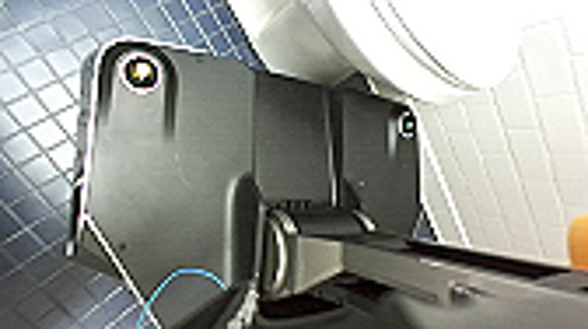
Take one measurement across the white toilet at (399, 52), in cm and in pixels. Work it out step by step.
Real size: about 54.6 cm
Edge pixels: (257, 52), (516, 52)
Size in pixels = 516 - 257 = 259 px
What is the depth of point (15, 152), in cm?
58.3
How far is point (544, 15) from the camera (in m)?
0.598
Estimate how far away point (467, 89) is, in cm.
52.7
